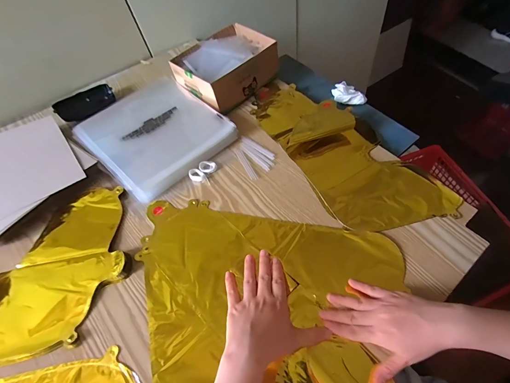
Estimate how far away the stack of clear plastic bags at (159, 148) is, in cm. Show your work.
Edges: (111, 174), (208, 104)
Physical size ≈ 22.1 cm
Size in pixels = sqrt((208 - 111)^2 + (174 - 104)^2) = 120 px
Focal length ≈ 270 px
Distance = focal length * physical size / size in pixels = 270 * 22.1 / 120 = 49.7 cm
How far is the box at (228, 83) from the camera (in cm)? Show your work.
Edges: (189, 92), (276, 40)
Physical size ≈ 21.1 cm
Size in pixels = sqrt((276 - 189)^2 + (92 - 40)^2) = 101 px
Distance = focal length * physical size / size in pixels = 270 * 21.1 / 101 = 56.4 cm
